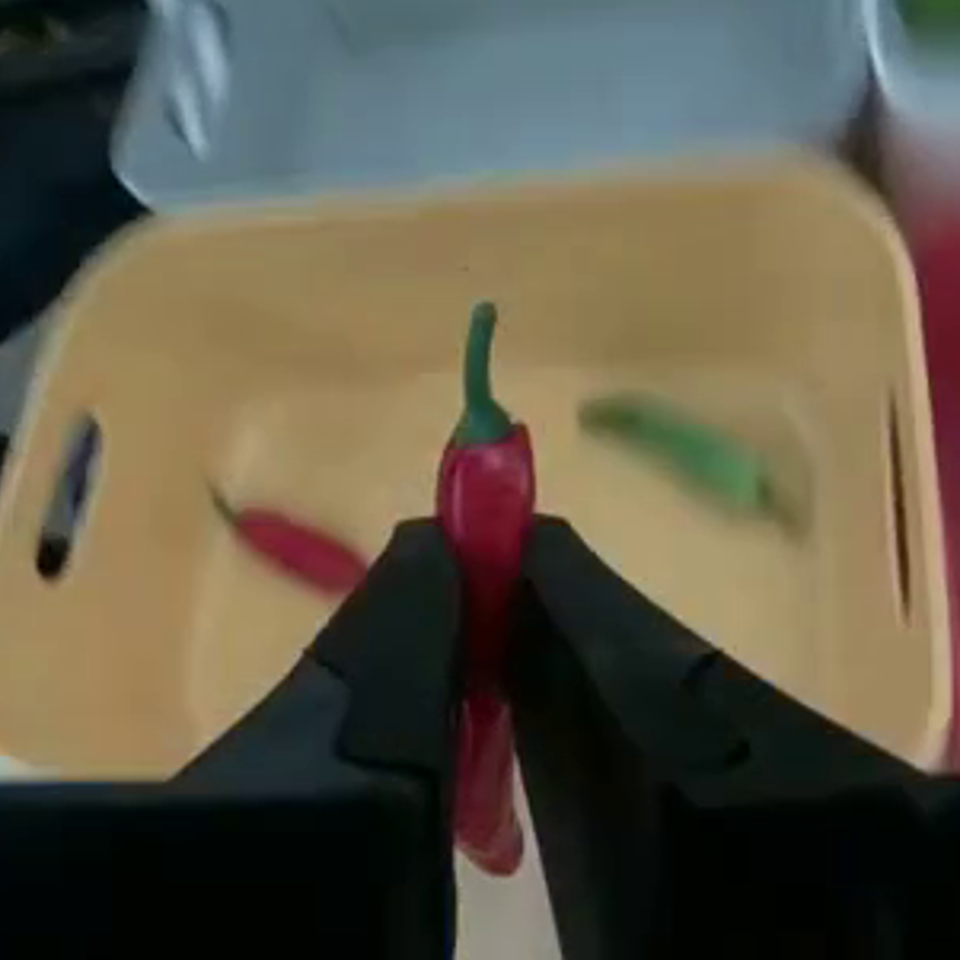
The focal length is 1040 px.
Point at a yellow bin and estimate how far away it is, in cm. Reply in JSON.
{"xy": [703, 285], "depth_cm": 25.6}
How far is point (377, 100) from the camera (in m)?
0.378
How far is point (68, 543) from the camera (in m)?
0.274
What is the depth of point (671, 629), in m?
0.079
